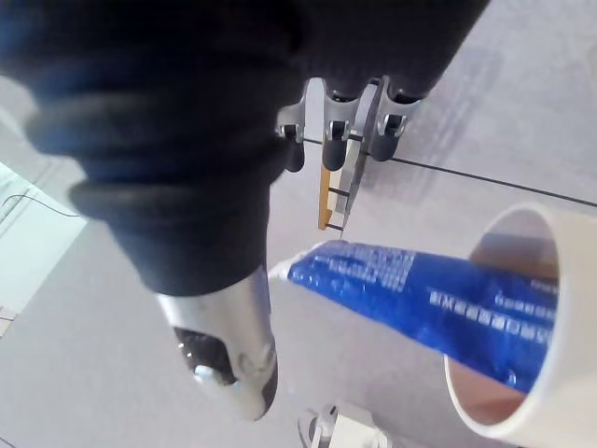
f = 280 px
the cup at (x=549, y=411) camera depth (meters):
0.054
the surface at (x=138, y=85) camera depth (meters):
0.040
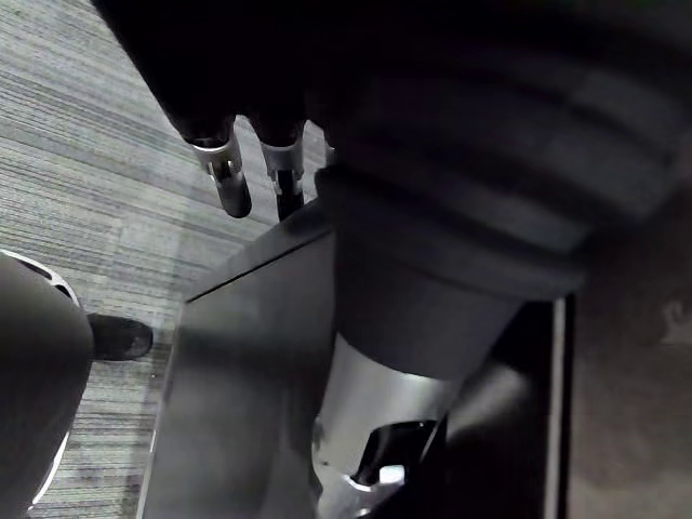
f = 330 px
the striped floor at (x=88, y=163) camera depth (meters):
0.516
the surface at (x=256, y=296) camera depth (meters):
0.175
